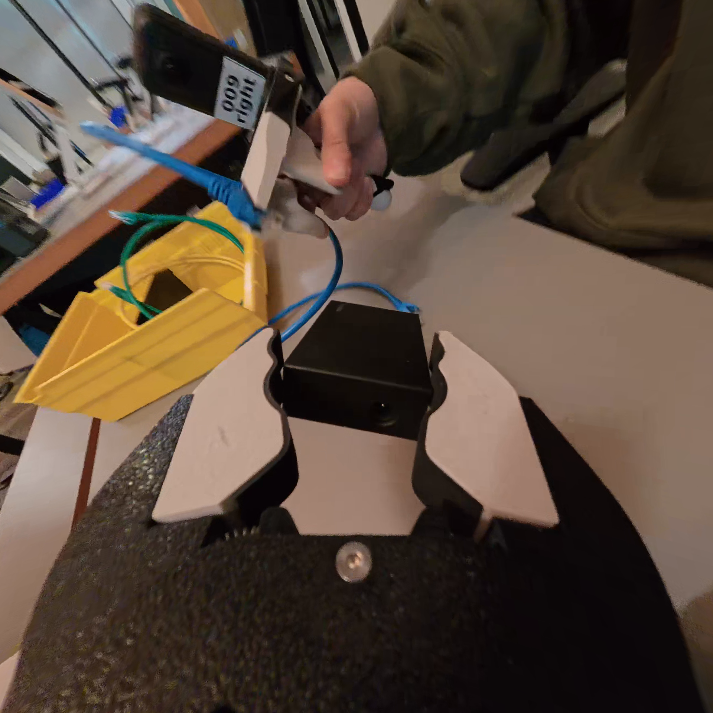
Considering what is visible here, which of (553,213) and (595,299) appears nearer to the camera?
(595,299)

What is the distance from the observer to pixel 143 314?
0.398 meters

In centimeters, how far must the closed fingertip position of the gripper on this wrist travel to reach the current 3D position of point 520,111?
31.6

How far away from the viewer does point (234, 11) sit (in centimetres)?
392.8

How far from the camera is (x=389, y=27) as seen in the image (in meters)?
0.244

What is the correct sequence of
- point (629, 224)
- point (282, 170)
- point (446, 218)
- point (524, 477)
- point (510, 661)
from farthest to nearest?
1. point (446, 218)
2. point (629, 224)
3. point (282, 170)
4. point (524, 477)
5. point (510, 661)

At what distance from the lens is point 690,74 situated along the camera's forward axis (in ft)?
0.616

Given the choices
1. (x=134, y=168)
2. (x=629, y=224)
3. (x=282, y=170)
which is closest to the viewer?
(x=282, y=170)

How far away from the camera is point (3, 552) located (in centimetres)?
37.0

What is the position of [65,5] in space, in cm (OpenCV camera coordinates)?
(-403.9, -487.5, 415.8)

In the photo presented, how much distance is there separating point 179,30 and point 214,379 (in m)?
0.249

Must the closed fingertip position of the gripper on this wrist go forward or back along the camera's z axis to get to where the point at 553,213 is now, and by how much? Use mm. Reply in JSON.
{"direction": "forward", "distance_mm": 156}

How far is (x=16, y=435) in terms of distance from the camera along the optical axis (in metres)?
2.187

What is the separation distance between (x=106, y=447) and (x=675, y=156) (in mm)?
646

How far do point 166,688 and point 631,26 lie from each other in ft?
1.405

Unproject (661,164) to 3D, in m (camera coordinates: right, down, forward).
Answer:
(0.223, -0.140, 0.218)

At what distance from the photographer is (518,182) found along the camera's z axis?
2.392 ft

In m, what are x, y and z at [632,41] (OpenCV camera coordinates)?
(0.217, -0.247, 0.235)

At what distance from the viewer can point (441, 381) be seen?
0.096 metres

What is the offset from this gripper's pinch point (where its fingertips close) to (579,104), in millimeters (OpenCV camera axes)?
(274, -297, 223)

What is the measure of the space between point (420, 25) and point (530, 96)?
122mm

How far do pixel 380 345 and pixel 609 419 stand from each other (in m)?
0.170

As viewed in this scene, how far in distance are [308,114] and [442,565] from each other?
30.4 centimetres

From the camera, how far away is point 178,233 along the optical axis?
1.438ft

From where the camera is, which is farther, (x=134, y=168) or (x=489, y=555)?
(x=134, y=168)

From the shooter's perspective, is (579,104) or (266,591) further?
(579,104)

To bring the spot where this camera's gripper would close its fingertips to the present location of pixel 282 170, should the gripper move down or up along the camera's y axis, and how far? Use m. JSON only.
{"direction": "up", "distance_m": 0.098}
